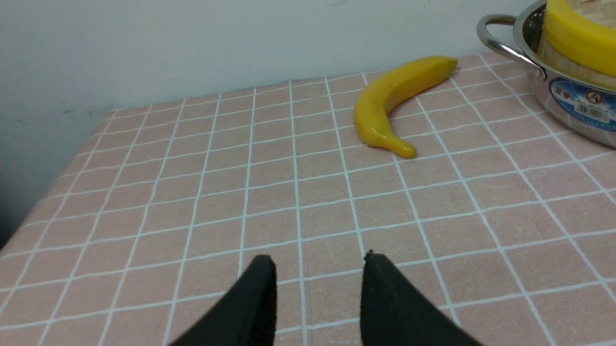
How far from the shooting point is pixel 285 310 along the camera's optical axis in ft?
0.951

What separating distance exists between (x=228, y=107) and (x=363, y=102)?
0.618 ft

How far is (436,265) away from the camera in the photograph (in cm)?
30.0

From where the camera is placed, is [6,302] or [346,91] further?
[346,91]

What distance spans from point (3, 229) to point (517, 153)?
79.9 cm

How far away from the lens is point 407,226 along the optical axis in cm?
33.3

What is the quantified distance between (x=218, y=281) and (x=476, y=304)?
17.7 centimetres

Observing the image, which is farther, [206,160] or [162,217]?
[206,160]

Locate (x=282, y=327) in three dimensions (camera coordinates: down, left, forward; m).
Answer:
(0.096, 0.018, 0.281)

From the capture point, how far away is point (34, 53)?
546mm

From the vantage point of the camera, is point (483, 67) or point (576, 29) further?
point (483, 67)

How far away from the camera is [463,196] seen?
35.0 centimetres

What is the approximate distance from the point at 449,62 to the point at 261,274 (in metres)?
0.462

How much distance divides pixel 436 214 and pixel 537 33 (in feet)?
0.758

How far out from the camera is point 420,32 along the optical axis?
53.9 cm

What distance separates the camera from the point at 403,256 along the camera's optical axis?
311 millimetres

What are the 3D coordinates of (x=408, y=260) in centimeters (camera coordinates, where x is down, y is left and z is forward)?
(5.8, -7.0, 30.7)

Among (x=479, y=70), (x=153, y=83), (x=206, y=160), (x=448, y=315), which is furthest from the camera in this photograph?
(x=153, y=83)

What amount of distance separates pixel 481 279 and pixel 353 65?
357mm

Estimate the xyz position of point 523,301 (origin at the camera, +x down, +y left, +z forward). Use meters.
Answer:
(0.076, -0.132, 0.269)

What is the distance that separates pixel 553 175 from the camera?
1.159ft

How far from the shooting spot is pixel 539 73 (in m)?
0.374

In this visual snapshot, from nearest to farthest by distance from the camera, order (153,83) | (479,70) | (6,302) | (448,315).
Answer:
(448,315) < (6,302) < (479,70) < (153,83)
